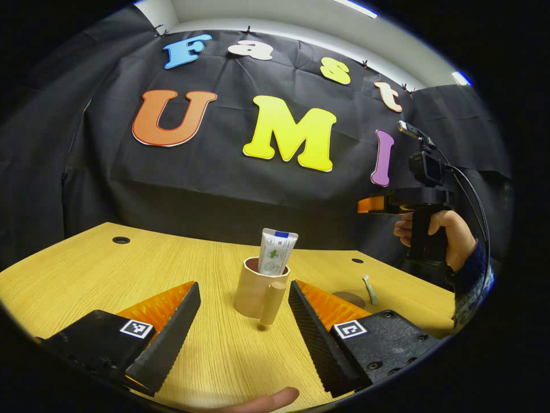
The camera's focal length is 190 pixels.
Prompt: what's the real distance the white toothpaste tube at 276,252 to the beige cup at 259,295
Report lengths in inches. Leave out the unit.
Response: 3.1

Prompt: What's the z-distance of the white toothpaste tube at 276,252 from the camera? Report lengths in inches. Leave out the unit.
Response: 9.4

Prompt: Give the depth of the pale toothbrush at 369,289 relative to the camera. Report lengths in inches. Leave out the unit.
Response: 15.3

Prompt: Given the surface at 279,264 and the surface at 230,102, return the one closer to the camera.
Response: surface at 279,264

